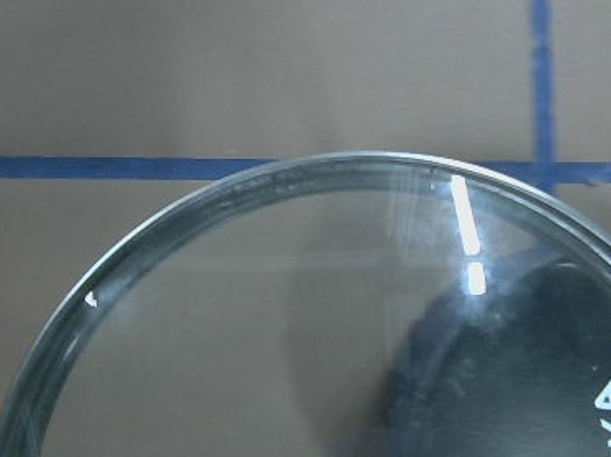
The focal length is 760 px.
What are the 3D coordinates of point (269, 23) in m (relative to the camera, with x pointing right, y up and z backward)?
(-0.017, 0.095, -0.354)

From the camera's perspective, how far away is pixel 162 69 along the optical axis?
0.351 metres

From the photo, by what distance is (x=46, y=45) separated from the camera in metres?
0.349

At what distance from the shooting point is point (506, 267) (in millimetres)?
233

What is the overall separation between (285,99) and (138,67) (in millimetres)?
68

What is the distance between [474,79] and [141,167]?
0.525 ft

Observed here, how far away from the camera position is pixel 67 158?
1.144ft

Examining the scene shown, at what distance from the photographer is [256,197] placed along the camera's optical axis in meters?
0.223

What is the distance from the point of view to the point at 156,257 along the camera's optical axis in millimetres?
220

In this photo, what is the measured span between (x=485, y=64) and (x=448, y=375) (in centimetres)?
17.2

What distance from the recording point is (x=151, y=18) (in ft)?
1.153

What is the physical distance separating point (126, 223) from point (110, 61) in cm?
7.4

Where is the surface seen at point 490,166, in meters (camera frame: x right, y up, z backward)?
(0.087, 0.029, -0.358)

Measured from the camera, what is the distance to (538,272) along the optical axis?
22.8 centimetres

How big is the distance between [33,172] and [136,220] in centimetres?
5.0

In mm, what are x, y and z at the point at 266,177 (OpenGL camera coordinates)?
(-11, 15, -221)

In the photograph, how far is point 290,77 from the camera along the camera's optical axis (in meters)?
0.354

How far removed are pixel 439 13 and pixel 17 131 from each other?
0.201 meters
